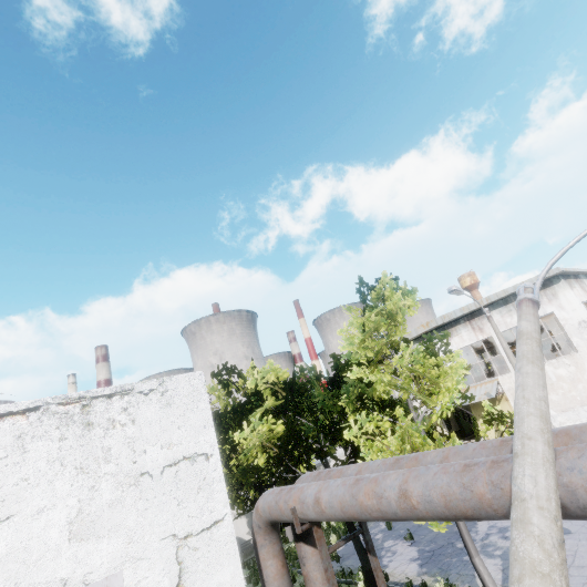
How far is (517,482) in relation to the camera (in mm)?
3077

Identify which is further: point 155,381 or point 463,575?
point 463,575

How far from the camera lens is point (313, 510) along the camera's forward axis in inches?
233

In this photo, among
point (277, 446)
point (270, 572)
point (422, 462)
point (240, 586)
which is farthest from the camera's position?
point (277, 446)

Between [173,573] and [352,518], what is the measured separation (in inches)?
123

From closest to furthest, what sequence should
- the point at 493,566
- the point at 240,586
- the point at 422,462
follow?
1. the point at 422,462
2. the point at 240,586
3. the point at 493,566

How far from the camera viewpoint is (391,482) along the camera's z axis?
188 inches

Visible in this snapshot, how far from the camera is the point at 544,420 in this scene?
3.42 metres

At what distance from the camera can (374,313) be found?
1079 cm

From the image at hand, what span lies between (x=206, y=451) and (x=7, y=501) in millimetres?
2996

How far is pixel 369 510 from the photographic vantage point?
4.99 meters

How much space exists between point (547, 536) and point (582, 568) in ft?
41.9

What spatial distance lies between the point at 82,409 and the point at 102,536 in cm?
197

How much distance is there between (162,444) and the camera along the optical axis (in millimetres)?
6738

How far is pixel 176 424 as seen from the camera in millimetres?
7018

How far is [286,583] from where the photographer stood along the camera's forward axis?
7.24m

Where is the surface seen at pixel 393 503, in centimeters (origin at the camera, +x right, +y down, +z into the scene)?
(129, 267, 464)

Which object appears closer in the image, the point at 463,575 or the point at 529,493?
the point at 529,493

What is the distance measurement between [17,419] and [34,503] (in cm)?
128

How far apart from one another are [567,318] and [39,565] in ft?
83.5

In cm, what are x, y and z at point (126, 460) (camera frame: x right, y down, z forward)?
(-287, 287, 634)

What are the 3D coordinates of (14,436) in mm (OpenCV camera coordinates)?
(-4301, 2214, 5697)

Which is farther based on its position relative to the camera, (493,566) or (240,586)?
(493,566)
